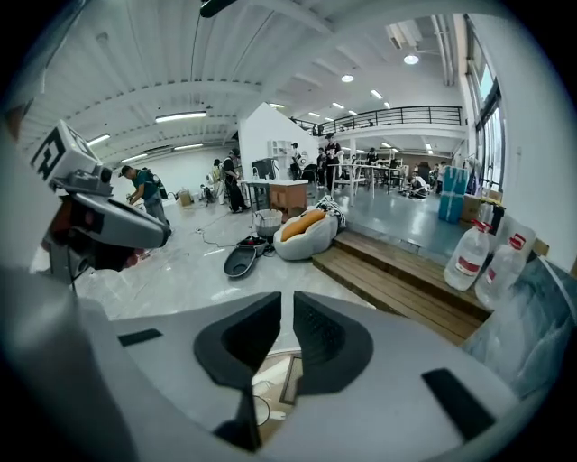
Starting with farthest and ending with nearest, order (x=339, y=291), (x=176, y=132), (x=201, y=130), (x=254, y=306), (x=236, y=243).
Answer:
(x=201, y=130) > (x=176, y=132) > (x=236, y=243) > (x=339, y=291) > (x=254, y=306)

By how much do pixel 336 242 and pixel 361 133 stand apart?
6.622 meters

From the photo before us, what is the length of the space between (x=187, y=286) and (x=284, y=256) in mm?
1096

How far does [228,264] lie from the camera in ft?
4.508

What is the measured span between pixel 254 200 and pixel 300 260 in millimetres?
2718

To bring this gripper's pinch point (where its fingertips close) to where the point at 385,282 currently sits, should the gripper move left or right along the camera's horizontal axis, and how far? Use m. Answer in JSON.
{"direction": "right", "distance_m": 0.817}

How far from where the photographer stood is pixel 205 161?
5.063 metres

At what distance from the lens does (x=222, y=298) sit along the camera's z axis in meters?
1.047

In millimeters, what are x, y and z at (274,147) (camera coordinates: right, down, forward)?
(-499, -2900, 4582)

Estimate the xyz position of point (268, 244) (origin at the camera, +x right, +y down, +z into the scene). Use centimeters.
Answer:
(-25.2, 22.6, 170.1)

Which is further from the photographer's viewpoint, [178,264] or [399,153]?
[399,153]

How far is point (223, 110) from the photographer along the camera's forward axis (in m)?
2.761

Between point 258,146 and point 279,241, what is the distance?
4.038m

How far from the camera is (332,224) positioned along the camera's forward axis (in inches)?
55.11

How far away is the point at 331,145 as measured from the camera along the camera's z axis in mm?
3290

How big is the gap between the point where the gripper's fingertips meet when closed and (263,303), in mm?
20

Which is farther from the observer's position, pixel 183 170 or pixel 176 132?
pixel 183 170

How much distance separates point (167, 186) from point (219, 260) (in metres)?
5.518

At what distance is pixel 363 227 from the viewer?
1510 millimetres

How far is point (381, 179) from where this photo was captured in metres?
4.262

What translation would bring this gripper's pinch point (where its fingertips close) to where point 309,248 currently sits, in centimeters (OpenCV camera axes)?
(22.5, 17.3, 124.4)

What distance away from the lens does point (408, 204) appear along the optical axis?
2.272m

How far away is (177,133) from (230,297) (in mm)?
5418

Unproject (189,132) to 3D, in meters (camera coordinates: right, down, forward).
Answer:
(-3.411, -3.266, 3.530)

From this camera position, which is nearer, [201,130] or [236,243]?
[236,243]

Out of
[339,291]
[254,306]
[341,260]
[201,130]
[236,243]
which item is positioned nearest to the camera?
[254,306]

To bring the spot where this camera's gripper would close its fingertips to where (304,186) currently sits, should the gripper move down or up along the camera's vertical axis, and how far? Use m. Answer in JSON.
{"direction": "up", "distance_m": 0.680}
